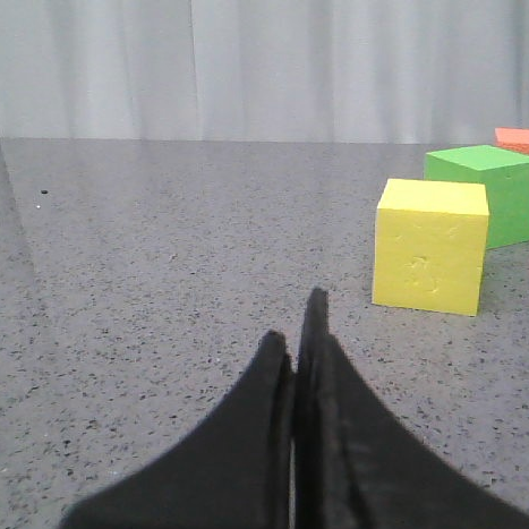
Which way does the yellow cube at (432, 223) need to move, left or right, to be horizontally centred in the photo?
left
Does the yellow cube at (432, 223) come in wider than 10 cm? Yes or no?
no
